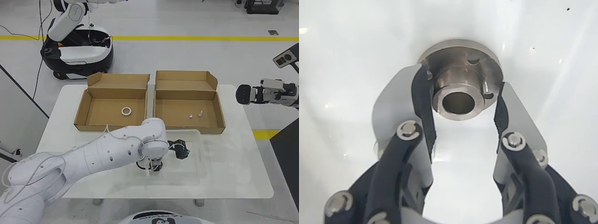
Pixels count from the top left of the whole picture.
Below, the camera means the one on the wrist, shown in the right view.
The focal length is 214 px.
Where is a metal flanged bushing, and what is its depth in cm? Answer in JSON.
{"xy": [459, 84], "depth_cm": 11.9}
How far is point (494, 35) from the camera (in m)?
0.121
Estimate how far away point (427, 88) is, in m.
0.121
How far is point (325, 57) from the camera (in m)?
0.131
